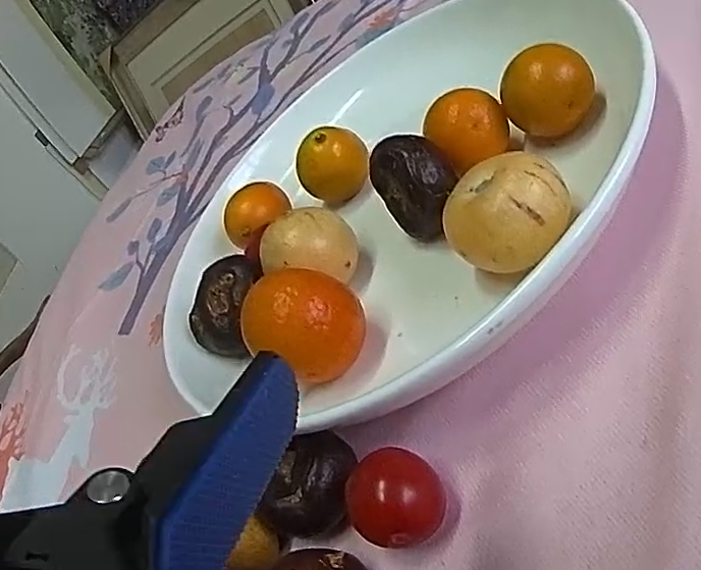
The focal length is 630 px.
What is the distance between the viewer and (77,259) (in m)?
0.62

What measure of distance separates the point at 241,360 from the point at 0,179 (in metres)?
1.36

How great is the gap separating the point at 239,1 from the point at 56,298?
89.4cm

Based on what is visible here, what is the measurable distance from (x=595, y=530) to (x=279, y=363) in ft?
0.31

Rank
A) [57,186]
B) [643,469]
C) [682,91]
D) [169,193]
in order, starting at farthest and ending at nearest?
[57,186] → [169,193] → [682,91] → [643,469]

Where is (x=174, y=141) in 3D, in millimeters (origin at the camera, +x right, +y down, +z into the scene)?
(-197, -146, 657)

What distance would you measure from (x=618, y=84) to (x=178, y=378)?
21.5 centimetres

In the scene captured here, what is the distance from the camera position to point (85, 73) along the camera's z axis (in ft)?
5.00

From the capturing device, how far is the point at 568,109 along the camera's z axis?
0.22 metres

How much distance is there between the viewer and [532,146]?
246 millimetres

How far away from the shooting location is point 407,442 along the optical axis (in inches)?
8.29

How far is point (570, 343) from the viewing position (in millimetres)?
188

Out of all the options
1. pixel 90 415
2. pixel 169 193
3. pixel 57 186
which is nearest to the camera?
pixel 90 415

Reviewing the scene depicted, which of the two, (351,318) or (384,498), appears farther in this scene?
(351,318)

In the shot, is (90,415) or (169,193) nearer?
(90,415)

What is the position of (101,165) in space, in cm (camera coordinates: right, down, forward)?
(-67.3, -28.0, 155.4)

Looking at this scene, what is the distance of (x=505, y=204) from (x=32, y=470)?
40.0cm

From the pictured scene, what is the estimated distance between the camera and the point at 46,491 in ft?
1.25

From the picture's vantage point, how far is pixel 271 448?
108 mm

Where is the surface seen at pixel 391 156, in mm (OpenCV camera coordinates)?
(15, -49, 239)

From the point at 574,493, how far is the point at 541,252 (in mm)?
74

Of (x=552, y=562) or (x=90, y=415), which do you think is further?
(x=90, y=415)

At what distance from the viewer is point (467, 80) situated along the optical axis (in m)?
0.31
